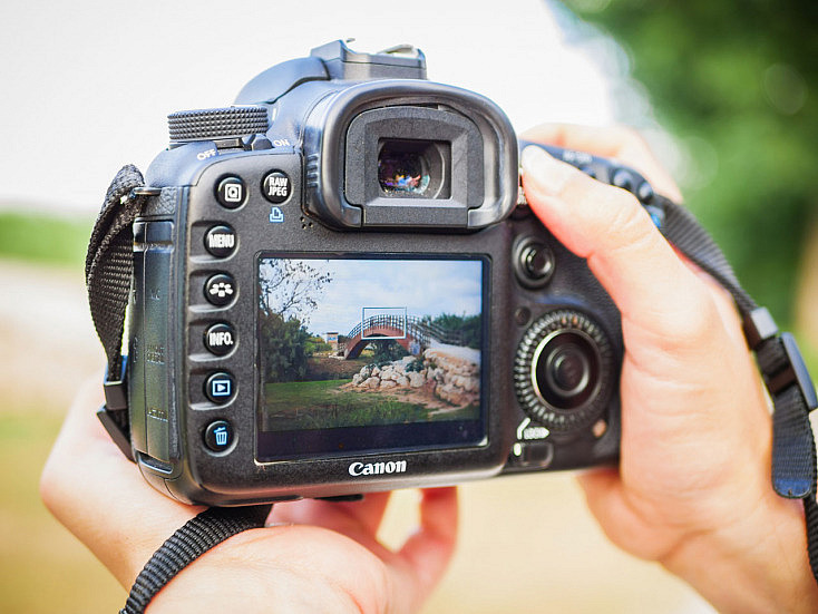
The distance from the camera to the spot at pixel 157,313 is 34.5 cm.
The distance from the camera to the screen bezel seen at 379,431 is 36.5 cm.
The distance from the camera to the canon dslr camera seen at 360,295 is 35.7 cm.
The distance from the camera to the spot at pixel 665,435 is 40.0 cm.
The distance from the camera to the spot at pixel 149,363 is 34.9 cm.
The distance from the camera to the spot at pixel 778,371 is 41.8 cm.
